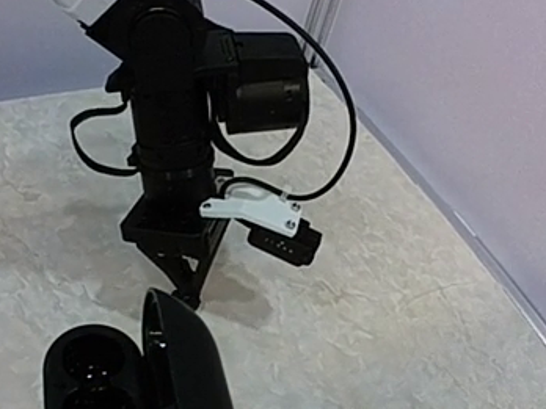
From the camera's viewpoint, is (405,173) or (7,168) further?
(405,173)

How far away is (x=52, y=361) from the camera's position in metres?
0.112

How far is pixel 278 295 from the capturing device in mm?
510

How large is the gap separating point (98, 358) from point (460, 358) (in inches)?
18.58

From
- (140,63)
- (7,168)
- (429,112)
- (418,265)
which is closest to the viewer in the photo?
(140,63)

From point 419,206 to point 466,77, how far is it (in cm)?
17.3

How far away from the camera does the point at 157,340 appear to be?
0.113m

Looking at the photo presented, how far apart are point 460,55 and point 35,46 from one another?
550mm

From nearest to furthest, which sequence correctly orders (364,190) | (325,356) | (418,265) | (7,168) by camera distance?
(325,356)
(7,168)
(418,265)
(364,190)

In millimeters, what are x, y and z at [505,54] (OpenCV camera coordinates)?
(278, -174, 577)

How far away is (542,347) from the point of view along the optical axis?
21.51 inches

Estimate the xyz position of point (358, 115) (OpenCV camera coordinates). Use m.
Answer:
(0.128, -0.131, 0.783)

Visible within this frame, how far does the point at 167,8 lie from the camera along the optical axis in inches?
11.71

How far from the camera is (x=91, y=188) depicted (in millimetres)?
543

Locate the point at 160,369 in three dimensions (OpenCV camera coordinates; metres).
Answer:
(-0.024, 0.036, 0.110)

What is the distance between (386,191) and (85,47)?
1.457 feet

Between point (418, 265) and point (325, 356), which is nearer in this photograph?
point (325, 356)

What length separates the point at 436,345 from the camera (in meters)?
0.516

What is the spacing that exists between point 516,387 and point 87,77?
26.48 inches

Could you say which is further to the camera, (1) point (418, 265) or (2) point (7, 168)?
(1) point (418, 265)

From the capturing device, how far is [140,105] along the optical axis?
0.354 metres

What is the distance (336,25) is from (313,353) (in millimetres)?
547

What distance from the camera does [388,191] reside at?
0.667 metres
